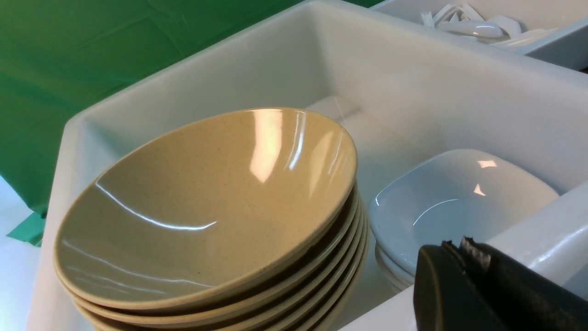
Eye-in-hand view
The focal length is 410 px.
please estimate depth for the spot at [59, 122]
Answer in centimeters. 63.0 centimetres
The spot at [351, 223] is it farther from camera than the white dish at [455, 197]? no
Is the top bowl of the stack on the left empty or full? Empty
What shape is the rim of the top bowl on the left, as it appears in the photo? The rim looks like a rounded oval.
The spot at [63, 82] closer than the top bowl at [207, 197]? no
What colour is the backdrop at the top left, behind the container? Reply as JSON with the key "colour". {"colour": "green"}
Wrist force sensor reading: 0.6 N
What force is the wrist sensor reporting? 0.6 N
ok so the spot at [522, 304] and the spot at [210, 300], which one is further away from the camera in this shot the spot at [210, 300]
